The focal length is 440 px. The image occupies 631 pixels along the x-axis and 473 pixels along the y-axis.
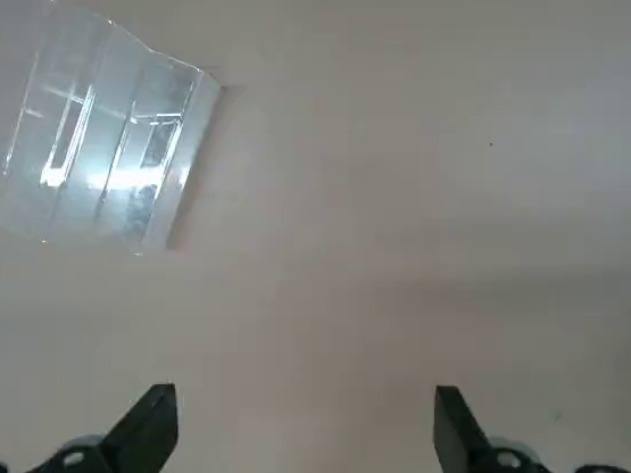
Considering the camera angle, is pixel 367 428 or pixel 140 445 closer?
pixel 140 445

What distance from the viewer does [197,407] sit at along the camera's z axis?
630 mm

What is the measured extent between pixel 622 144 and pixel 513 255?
200 millimetres

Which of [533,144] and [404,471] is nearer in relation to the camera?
[533,144]

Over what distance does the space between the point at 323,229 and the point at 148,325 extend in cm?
28.1

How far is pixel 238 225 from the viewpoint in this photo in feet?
1.975

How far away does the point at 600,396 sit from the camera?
23.28 inches

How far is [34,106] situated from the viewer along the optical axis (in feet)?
1.939

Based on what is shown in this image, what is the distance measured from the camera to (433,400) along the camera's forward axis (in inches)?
23.89

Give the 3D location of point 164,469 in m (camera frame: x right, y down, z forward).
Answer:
(-0.222, 0.342, 0.642)

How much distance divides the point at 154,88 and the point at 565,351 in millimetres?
658

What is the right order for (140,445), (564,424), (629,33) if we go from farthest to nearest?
(564,424) → (629,33) → (140,445)

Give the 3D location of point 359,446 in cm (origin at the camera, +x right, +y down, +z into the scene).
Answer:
(6.4, 30.1, 62.0)

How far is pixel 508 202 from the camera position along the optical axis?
0.578 meters

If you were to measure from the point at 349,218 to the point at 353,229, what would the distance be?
0.014 meters

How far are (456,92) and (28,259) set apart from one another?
62.4cm

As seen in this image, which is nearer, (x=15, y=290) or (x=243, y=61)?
(x=243, y=61)

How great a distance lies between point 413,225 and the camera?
0.588m

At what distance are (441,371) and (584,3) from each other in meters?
0.513

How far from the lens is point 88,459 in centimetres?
9.7

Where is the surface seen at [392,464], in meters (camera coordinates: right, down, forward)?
(0.111, 0.328, 0.619)

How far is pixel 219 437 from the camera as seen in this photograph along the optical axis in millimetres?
632

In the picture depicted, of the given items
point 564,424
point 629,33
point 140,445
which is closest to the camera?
point 140,445
